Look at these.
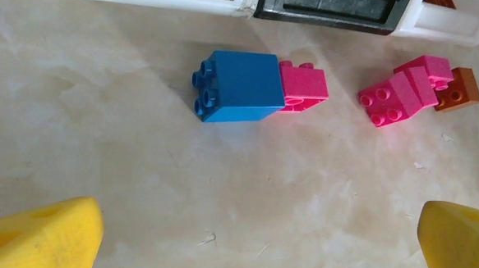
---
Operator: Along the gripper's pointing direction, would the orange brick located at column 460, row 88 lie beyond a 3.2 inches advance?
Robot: Yes.
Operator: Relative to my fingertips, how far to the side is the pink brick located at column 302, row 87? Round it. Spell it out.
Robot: One inch right.
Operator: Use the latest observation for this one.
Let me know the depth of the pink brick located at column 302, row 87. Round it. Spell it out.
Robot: Seven inches.
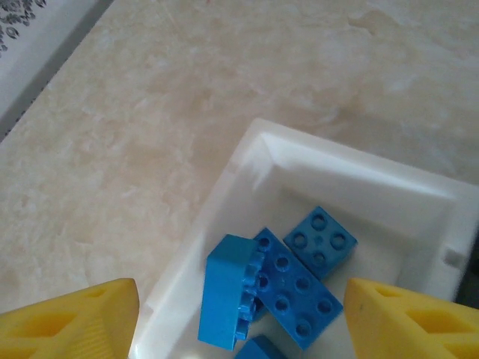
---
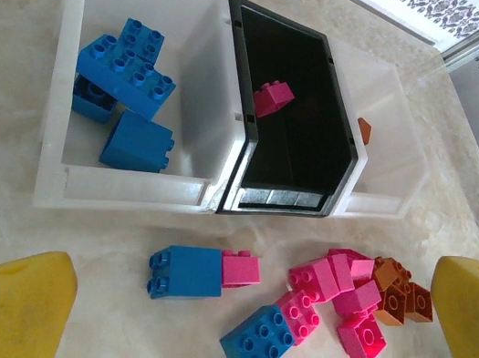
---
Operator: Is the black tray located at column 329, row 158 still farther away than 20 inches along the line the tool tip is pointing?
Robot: No.
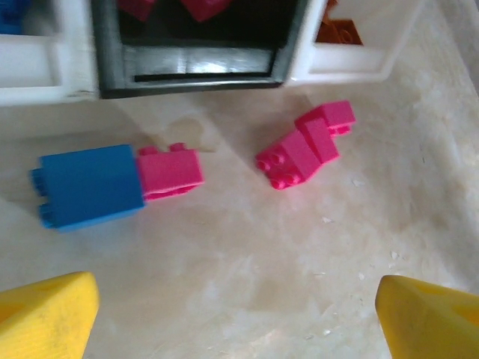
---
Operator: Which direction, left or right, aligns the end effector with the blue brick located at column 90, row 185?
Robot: Left.
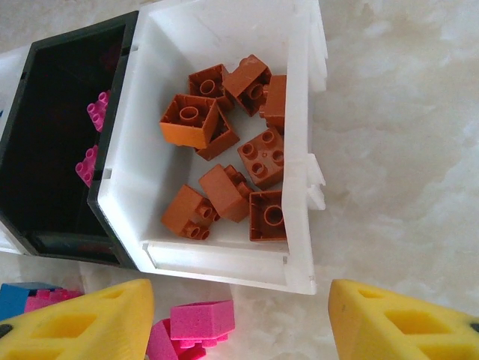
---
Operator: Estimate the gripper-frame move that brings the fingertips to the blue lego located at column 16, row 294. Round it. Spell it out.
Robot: Seven inches left, five inches down and four inches forward.
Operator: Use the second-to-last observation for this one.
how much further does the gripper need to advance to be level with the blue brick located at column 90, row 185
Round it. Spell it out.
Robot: Two inches.
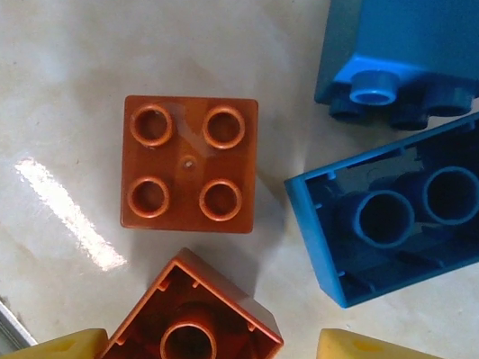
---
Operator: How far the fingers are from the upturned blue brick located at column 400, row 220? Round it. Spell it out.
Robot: Two inches.
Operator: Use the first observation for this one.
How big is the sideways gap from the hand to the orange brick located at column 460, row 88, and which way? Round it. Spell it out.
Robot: Seven inches right.
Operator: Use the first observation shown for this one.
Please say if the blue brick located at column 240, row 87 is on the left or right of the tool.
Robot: Left.
